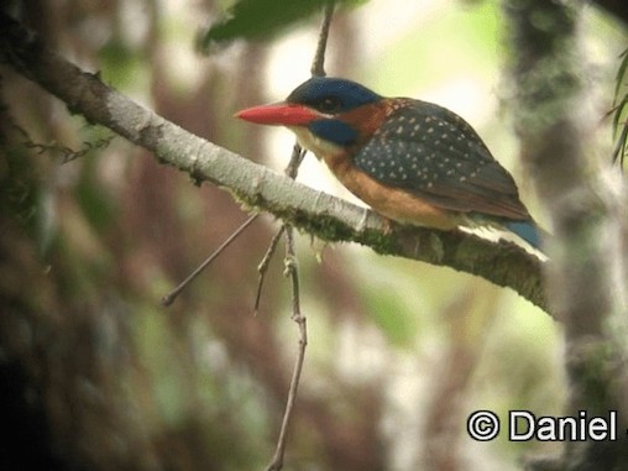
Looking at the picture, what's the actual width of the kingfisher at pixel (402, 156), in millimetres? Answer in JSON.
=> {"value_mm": 83}
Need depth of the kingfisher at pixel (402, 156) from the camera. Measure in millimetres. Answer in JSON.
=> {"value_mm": 1051}
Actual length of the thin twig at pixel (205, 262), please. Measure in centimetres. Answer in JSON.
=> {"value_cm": 8.9}
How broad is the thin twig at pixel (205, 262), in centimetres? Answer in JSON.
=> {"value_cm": 0.5}
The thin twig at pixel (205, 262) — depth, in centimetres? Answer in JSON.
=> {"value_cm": 98.3}
